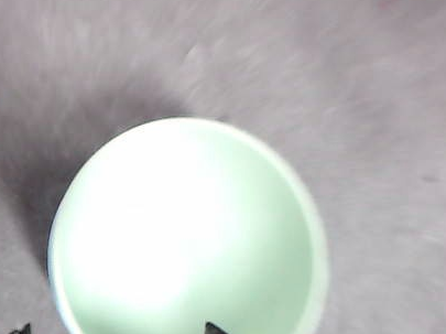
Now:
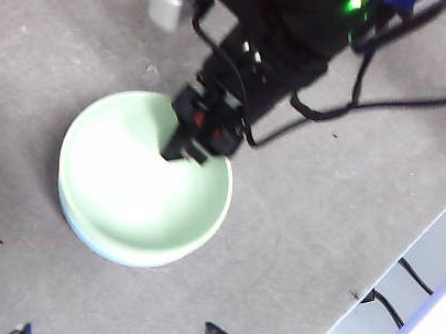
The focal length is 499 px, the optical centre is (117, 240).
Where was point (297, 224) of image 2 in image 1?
[368, 304]
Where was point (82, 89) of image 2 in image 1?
[88, 79]
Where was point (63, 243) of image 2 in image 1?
[45, 323]
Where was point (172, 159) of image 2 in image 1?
moved
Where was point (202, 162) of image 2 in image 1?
moved
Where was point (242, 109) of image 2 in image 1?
moved
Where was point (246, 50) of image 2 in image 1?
moved
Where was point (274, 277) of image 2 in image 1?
out of view
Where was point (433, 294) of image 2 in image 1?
out of view
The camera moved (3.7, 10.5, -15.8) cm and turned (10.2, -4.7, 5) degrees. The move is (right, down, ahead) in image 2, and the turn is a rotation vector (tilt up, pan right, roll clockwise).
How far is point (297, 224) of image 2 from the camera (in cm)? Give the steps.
In image 1: (368, 304)
Lens distortion: small
Without the rotation = (368, 304) rotated by (-10.2, 4.7, -5) degrees = (441, 376)
Parallax in y = 376 − 224 = 152 px
Pixels from centre = 376 − 240 = 136 px
Depth = (focal length × move down − pixels from centre × move ahead) / parallax = (499 × 10.5 − 136 × (-15.8)) / 152 = (5239.5 − (-2148.8)) / 152 = 7388.3 / 152 = 48.6 cm
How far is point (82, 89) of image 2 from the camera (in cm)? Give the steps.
In image 1: (88, 79)
Lens distortion: small
Without the rotation = (88, 79) rotated by (-10.2, 4.7, -5) degrees = (120, 174)
Parallax in y = 174 − 89 = 85 px
Pixels from centre = 174 − 240 = -66 px
Depth = (focal length × move down − pixels from centre × move ahead) / parallax = (499 × 10.5 − (-66) × (-15.8)) / 85 = (5239.5 − 1042.8) / 85 = 4196.7 / 85 = 49.4 cm
